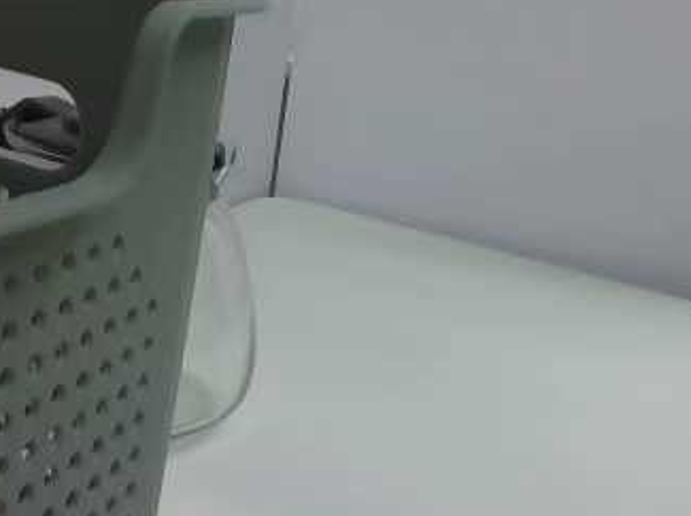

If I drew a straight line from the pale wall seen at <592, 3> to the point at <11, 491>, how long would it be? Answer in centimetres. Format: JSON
{"answer_cm": 67.1}

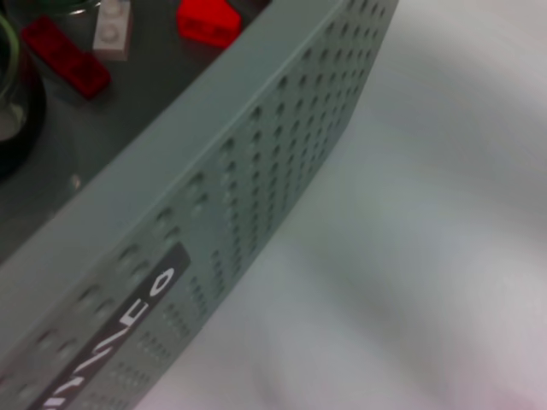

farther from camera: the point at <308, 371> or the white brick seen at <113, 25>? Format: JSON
{"answer": "white brick seen at <113, 25>"}

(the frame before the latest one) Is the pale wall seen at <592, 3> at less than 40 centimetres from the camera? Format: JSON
{"answer": false}

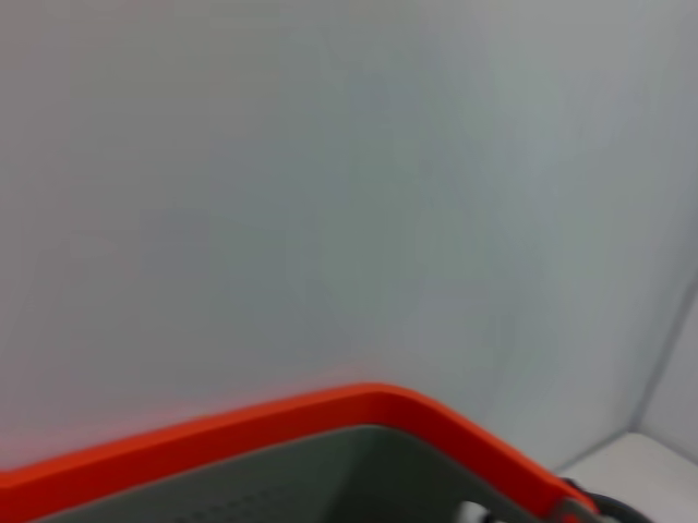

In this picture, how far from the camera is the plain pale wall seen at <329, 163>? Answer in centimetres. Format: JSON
{"answer_cm": 31.2}

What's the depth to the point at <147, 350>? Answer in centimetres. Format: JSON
{"answer_cm": 28.6}

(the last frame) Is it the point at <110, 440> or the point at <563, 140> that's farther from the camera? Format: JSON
{"answer": "point at <563, 140>"}

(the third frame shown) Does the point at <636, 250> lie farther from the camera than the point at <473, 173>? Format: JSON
{"answer": true}

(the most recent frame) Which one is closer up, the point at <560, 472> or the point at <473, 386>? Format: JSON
{"answer": "point at <473, 386>"}

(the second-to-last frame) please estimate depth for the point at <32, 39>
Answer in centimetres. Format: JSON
{"answer_cm": 26.6}

